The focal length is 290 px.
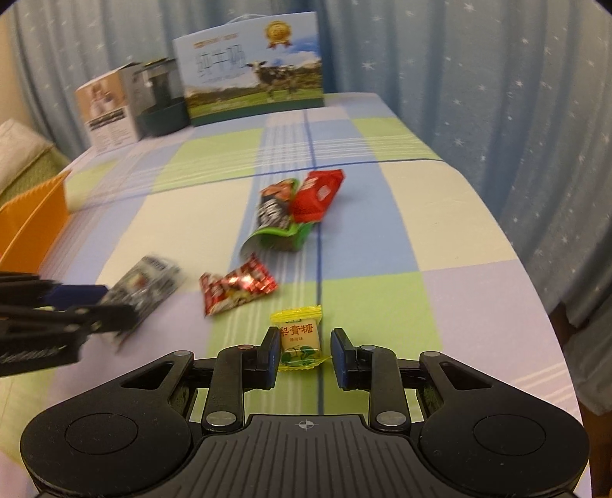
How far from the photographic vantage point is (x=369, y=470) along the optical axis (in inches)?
1.57

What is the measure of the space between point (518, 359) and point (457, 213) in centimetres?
15.4

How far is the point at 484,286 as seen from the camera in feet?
0.619

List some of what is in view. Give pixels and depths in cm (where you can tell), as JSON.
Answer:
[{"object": "green-edged dark snack bag", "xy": [277, 218], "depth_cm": 21.9}, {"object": "red foil candy", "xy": [237, 286], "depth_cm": 20.1}, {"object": "yellow candy", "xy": [298, 336], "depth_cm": 14.7}, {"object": "red packet", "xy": [318, 195], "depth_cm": 25.2}, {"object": "orange basket", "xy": [33, 226]}]

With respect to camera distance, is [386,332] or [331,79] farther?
[331,79]

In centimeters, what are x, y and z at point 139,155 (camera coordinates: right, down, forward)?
(-31.3, -18.0, 46.8)

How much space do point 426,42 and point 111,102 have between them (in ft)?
2.399

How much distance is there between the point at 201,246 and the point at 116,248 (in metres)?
0.113

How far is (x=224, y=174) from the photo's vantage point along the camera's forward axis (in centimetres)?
34.9

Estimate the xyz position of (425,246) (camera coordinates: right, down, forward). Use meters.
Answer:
(0.098, -0.003, 0.226)

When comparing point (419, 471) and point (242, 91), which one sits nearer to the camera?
point (419, 471)

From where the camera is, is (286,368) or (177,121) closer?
(286,368)

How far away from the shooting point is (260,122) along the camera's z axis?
1.611ft

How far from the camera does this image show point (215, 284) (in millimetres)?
202

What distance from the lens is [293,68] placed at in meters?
0.477

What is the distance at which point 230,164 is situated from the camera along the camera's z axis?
368 millimetres

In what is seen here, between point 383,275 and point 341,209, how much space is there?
0.292 feet

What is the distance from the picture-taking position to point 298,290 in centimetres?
20.7
